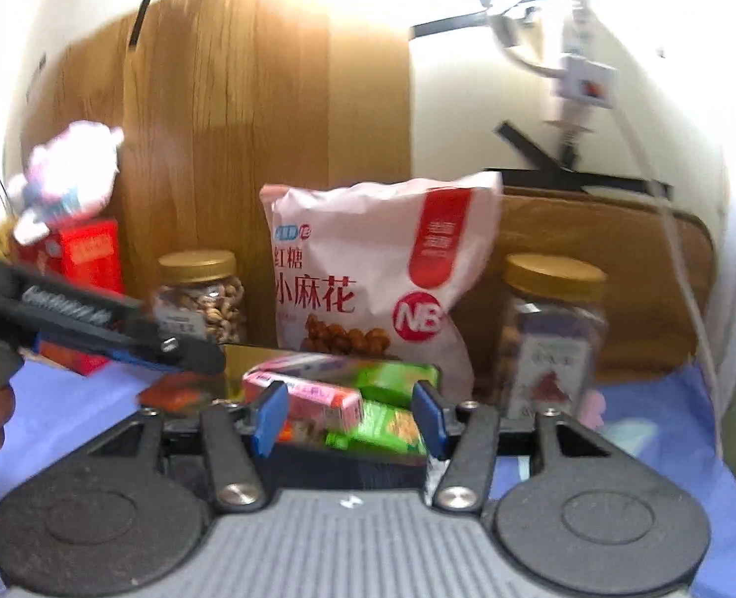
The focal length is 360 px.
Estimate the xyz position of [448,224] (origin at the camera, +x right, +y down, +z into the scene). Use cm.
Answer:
(7.1, -6.6, 31.5)

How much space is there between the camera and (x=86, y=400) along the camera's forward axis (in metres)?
0.322

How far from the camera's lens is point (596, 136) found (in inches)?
12.22

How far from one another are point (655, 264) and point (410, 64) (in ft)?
1.124

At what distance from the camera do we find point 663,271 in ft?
1.034

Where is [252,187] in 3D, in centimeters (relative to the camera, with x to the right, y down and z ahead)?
(-13.3, -12.9, 39.9)

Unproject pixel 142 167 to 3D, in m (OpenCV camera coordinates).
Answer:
(-0.312, -0.185, 0.420)

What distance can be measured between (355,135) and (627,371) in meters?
0.414

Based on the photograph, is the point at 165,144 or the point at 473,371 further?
the point at 165,144

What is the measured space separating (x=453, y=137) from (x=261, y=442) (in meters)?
0.349

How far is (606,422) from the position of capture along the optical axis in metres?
0.304

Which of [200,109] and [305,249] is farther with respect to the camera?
[200,109]

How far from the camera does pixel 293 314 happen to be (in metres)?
0.360

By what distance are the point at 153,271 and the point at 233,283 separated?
0.168 metres

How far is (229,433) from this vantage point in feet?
0.246

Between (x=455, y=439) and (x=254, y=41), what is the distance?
445mm

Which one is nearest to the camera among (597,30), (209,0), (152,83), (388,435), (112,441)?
(112,441)

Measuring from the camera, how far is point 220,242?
0.428 m

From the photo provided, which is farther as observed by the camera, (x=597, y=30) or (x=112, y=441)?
(x=597, y=30)

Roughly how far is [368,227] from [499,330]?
0.487 ft

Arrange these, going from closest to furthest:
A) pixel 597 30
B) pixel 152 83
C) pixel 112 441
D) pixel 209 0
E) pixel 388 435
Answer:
1. pixel 112 441
2. pixel 388 435
3. pixel 597 30
4. pixel 209 0
5. pixel 152 83

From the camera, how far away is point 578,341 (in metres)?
0.264

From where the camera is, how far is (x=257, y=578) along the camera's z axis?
0.124 ft
